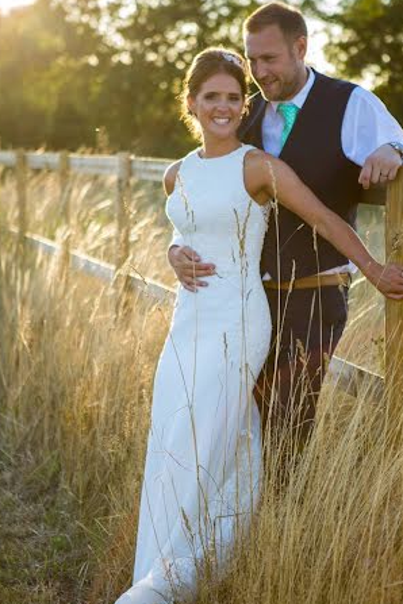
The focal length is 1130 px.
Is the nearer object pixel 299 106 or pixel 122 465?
pixel 299 106

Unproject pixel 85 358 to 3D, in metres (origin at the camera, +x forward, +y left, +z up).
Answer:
(5.94, 0.61, -0.30)

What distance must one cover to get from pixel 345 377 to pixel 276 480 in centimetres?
74

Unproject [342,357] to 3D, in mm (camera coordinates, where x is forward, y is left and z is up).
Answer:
(4778, -600, -235)

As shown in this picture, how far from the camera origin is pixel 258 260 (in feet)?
13.1

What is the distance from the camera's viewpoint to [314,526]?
11.0ft

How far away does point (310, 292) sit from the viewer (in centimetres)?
406

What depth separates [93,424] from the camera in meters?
5.66

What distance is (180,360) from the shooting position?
160 inches

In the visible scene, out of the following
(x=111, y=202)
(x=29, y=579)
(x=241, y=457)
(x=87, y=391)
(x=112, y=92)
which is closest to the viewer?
(x=241, y=457)

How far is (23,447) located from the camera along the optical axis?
6227 mm

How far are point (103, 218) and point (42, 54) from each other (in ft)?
55.6

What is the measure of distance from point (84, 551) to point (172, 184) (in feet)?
5.31

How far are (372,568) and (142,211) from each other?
16.9ft

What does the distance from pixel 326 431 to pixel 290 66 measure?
131cm

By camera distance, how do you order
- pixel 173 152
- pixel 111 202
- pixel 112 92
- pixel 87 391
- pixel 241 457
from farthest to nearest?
pixel 112 92 > pixel 173 152 > pixel 111 202 > pixel 87 391 > pixel 241 457

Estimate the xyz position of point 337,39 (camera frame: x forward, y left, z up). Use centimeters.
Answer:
(1781, -215, 414)

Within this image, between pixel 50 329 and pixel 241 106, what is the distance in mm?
3075

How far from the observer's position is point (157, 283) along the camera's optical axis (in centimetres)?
602

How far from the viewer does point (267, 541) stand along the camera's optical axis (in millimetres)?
3354

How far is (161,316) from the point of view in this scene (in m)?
5.47

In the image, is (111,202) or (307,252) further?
(111,202)

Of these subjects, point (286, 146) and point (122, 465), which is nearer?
point (286, 146)
